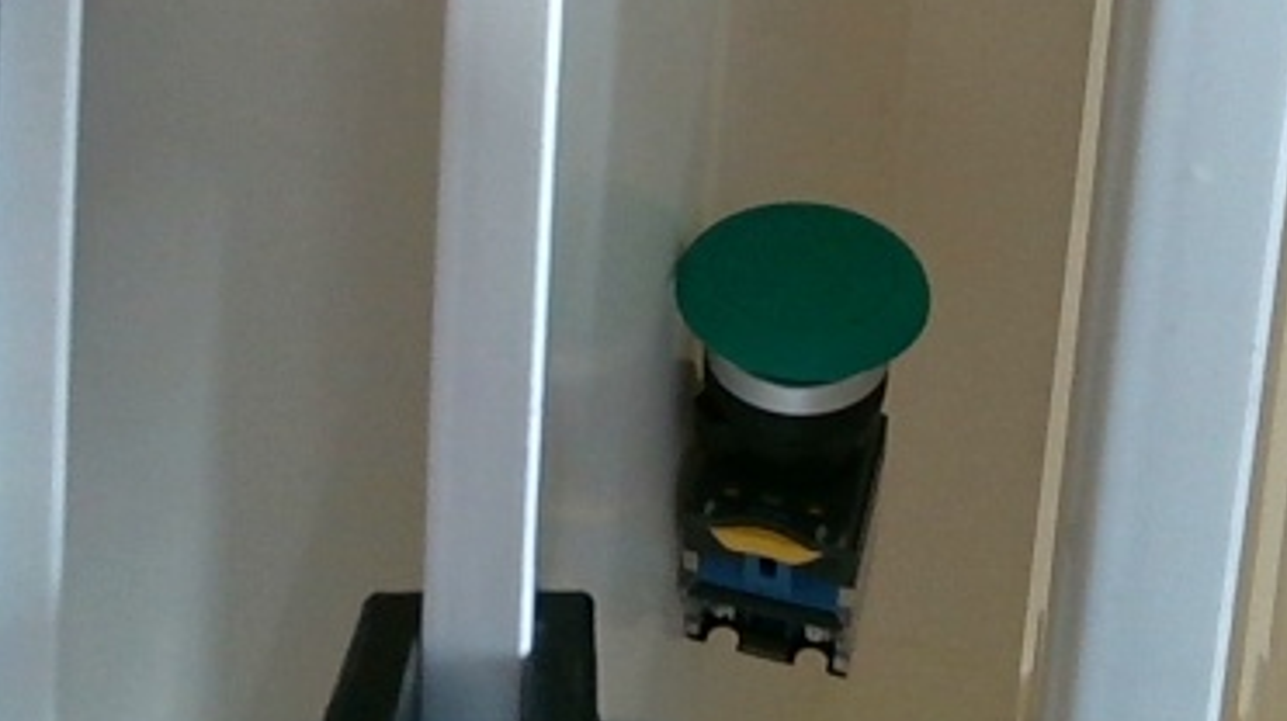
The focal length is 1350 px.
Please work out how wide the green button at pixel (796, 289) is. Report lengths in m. 0.038m.
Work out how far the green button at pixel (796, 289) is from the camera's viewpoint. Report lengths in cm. 20.5cm.
